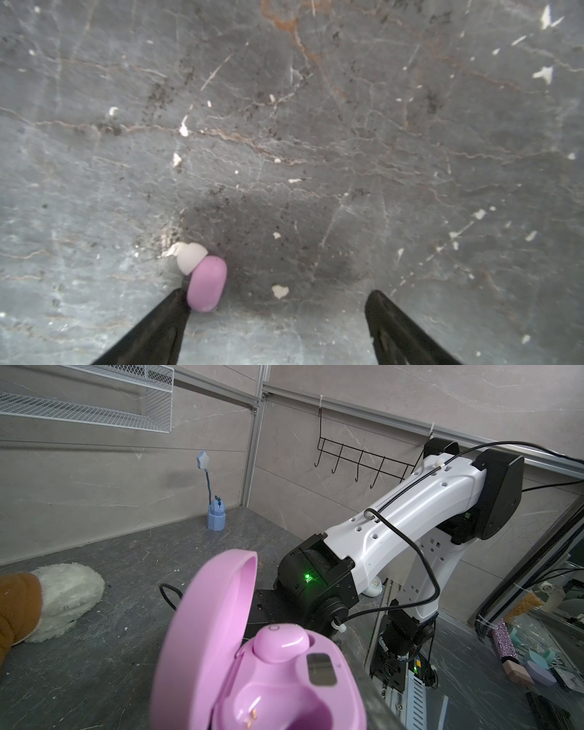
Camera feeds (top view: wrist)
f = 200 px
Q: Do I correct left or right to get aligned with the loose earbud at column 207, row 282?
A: From what I can see, left.
